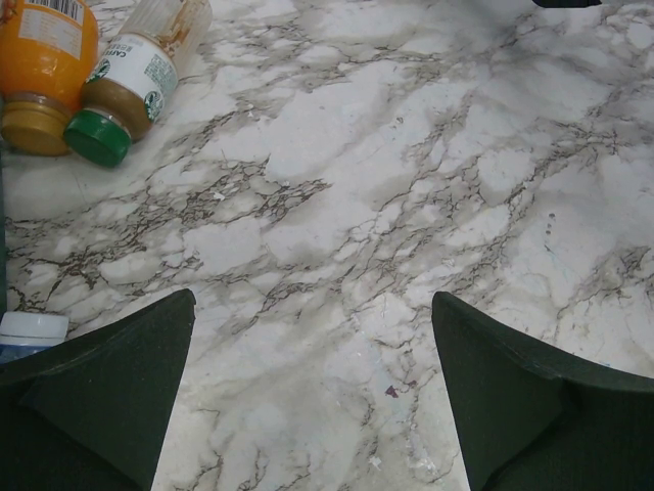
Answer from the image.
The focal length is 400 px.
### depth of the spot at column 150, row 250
about 29 cm

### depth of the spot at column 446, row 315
about 13 cm

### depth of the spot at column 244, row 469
about 25 cm

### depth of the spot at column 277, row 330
about 28 cm

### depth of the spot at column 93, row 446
about 9 cm

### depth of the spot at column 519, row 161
about 39 cm

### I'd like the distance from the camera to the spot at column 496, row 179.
about 37 cm

